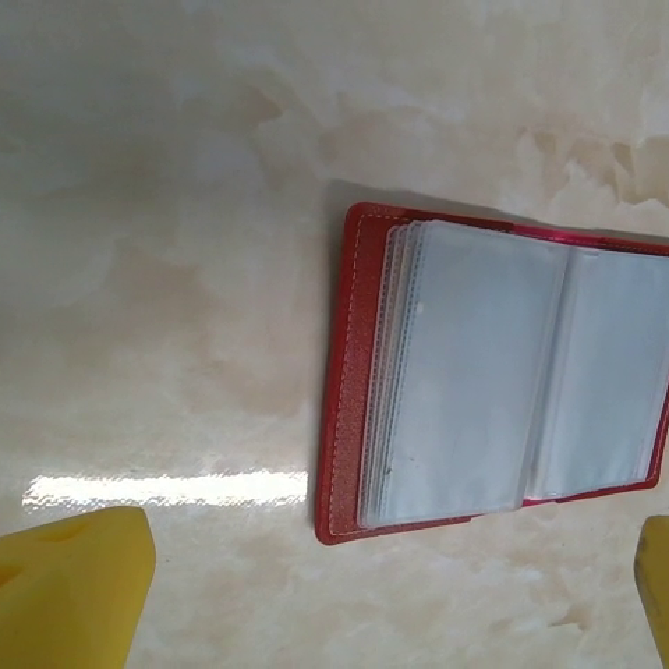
What's the horizontal offset of the card holder near 513,377 from the tool tip in this view?
[1] right: 4.0 centimeters
[2] left: 4.0 centimeters
=> [1] right: 4.0 centimeters
Along the gripper's pointing direction, would the card holder near 513,377 lie beyond a 13 centimeters advance?
[1] Yes
[2] No
=> [2] No
